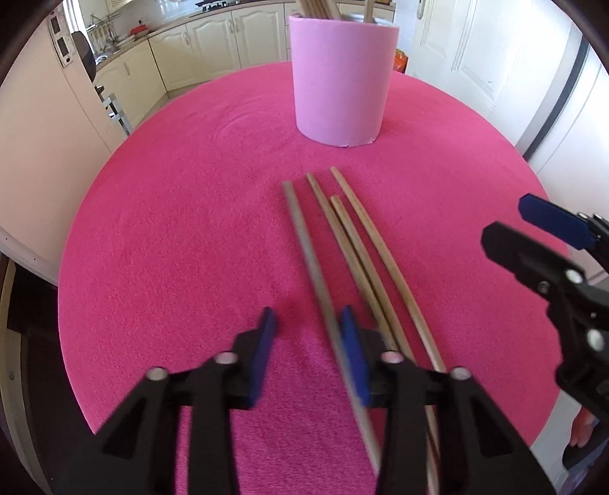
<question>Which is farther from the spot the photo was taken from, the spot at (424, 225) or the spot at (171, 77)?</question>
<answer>spot at (171, 77)</answer>
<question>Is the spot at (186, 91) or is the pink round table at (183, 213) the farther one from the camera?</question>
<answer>spot at (186, 91)</answer>
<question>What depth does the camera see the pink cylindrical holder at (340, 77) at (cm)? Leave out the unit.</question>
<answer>12.6</answer>
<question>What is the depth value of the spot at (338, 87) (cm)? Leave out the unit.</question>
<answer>13.4</answer>
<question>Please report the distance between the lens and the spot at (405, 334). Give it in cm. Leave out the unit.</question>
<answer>12.2</answer>
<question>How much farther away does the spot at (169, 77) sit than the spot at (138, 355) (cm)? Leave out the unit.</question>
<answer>135.4</answer>
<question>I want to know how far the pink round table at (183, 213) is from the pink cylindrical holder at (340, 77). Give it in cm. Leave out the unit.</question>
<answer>15.2</answer>
